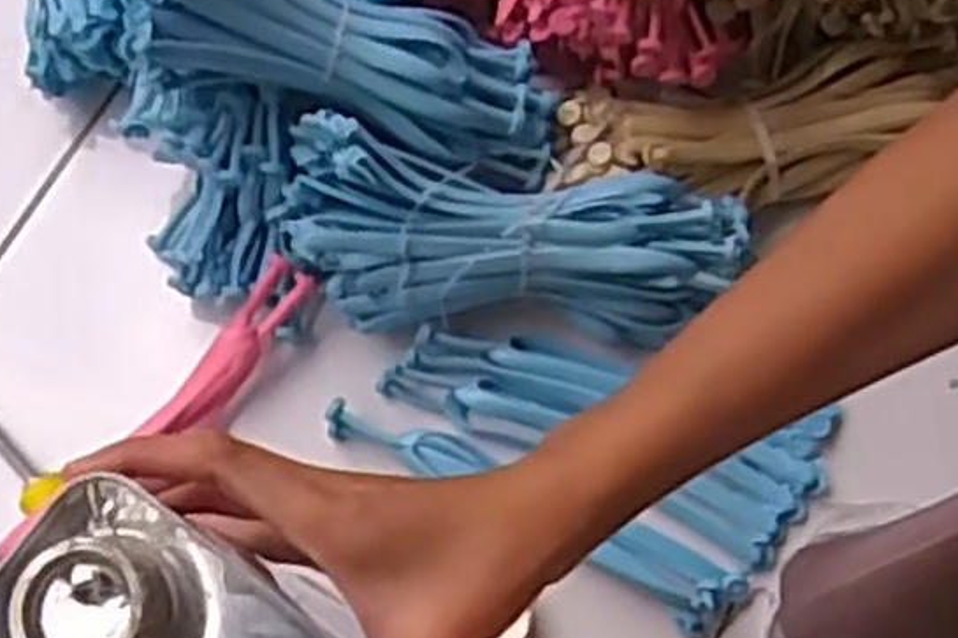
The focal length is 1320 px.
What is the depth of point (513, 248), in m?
0.574
